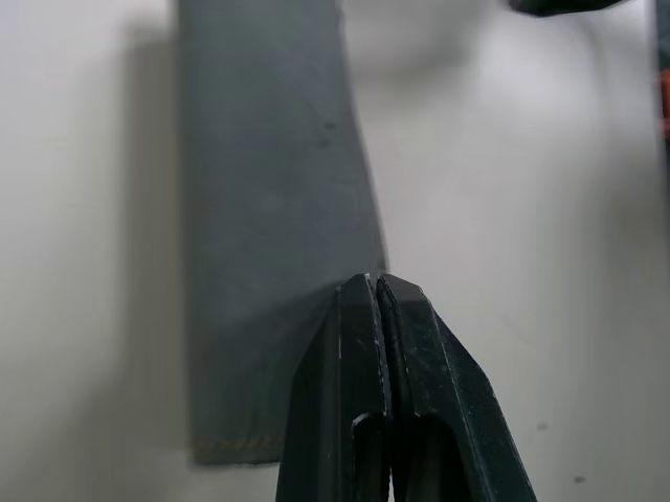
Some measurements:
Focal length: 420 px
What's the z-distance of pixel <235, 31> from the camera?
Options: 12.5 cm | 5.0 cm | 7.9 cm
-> 12.5 cm
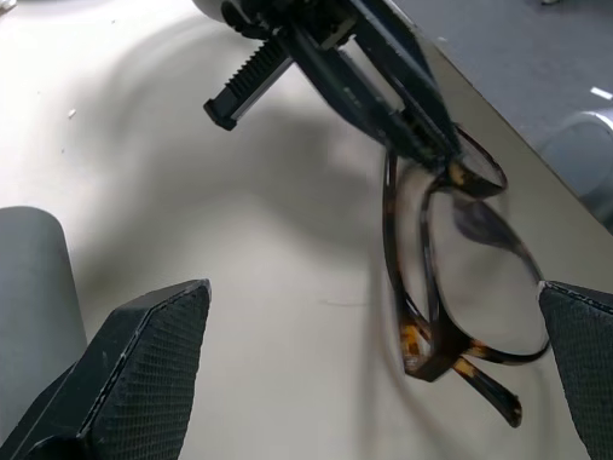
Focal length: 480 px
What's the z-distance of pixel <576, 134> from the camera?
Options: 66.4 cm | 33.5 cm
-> 33.5 cm
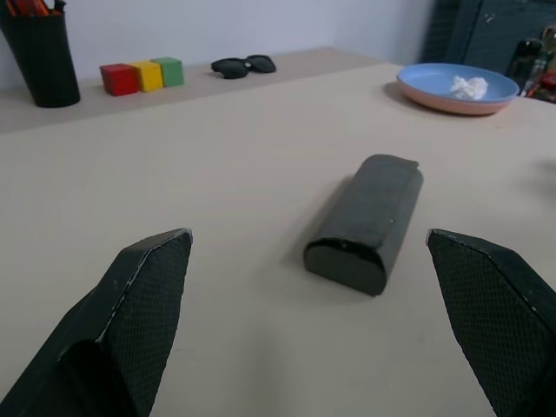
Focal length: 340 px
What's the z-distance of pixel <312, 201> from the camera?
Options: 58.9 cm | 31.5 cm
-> 31.5 cm
